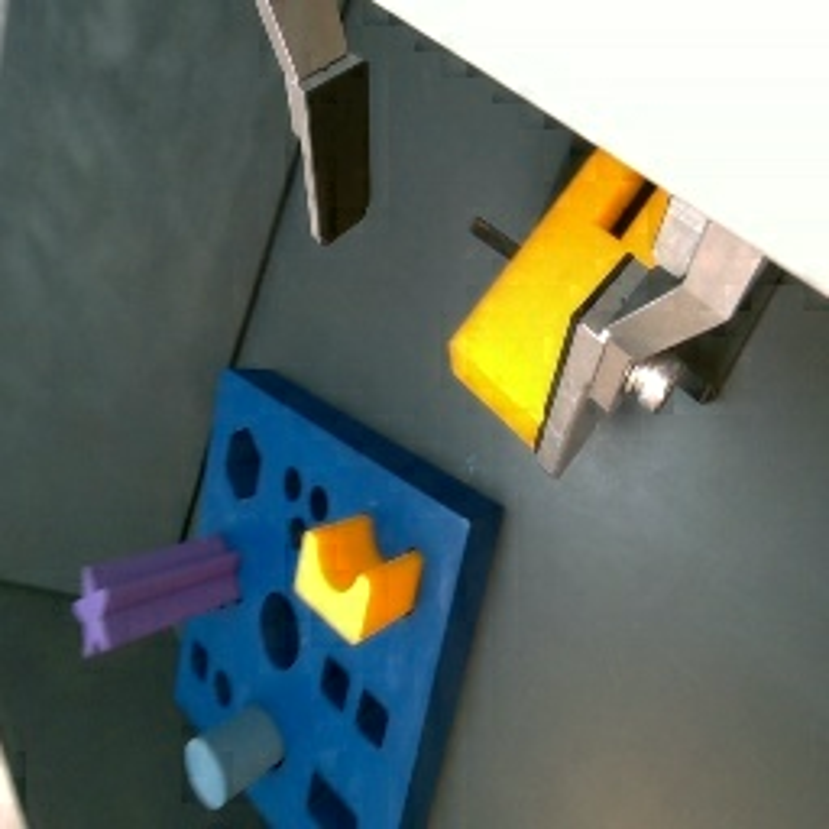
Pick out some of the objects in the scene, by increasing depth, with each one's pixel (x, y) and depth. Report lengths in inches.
yellow block: [513, 341], 8.3 in
yellow block: [341, 571], 11.3 in
purple star-shaped peg: [131, 600], 12.8 in
blue peg board: [364, 730], 13.0 in
light blue cylinder: [221, 762], 13.1 in

